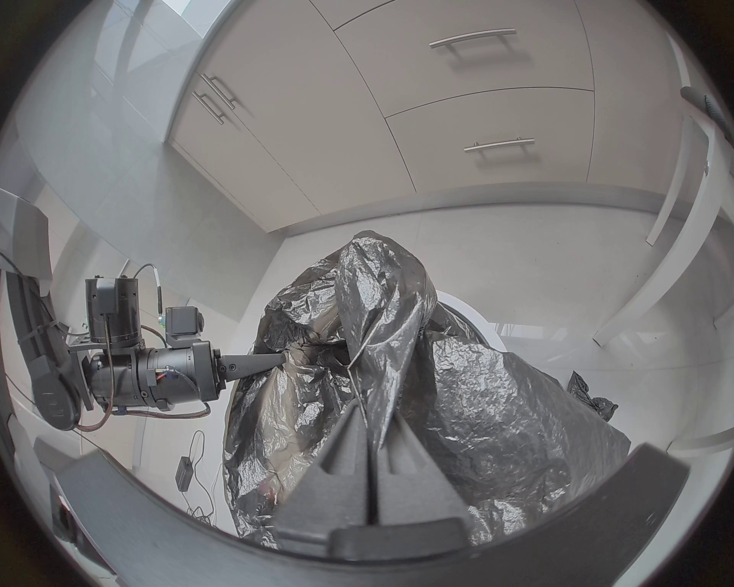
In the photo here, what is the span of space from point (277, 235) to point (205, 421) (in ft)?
3.292

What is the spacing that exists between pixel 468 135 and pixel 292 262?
0.809m

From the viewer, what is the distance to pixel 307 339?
0.669 feet

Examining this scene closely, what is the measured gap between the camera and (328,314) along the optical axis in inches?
7.59

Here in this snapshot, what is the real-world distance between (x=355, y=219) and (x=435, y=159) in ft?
1.417

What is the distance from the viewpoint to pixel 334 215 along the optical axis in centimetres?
78.7

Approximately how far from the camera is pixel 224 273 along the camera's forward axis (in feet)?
2.554

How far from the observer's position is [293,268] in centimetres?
84.6

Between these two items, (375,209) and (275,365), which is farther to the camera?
(375,209)

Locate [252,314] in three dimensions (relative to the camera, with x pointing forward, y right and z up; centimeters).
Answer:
(83.1, -52.7, -9.2)

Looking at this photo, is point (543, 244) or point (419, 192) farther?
point (419, 192)

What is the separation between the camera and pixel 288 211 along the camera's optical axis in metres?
0.746

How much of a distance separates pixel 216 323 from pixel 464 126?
1.097m

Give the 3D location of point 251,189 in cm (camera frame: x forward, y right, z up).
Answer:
(67.1, -46.6, 42.3)

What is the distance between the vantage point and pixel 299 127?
1.345ft

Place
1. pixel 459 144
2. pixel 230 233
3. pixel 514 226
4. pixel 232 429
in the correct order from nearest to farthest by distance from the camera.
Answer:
pixel 232 429 → pixel 459 144 → pixel 514 226 → pixel 230 233

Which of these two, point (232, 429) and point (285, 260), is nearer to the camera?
point (232, 429)

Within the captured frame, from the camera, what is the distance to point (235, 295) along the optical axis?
83.0 cm

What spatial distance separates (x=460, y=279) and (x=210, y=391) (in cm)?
50.3

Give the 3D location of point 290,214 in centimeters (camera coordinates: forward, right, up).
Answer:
(76.8, -32.1, 33.3)

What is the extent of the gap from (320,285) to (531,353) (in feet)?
1.318

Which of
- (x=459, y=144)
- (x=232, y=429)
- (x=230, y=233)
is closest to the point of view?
(x=232, y=429)

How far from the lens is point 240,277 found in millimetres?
844
